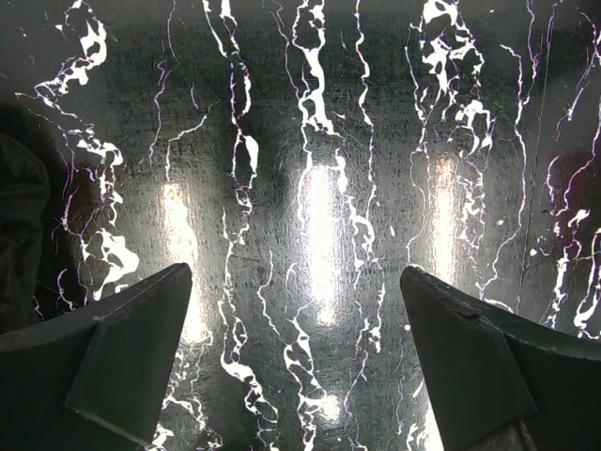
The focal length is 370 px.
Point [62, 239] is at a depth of 27 cm.
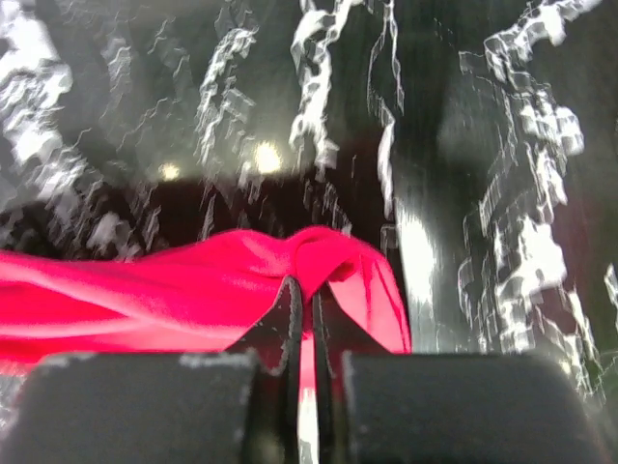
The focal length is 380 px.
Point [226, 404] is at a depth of 3 cm.
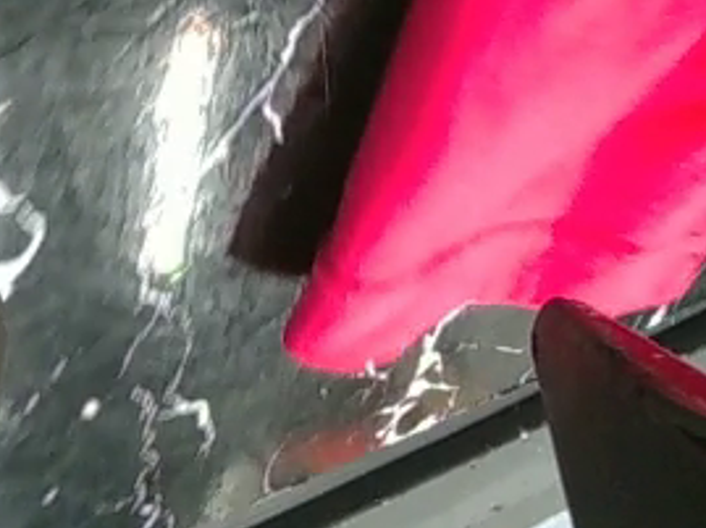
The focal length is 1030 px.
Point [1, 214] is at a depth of 14 cm.
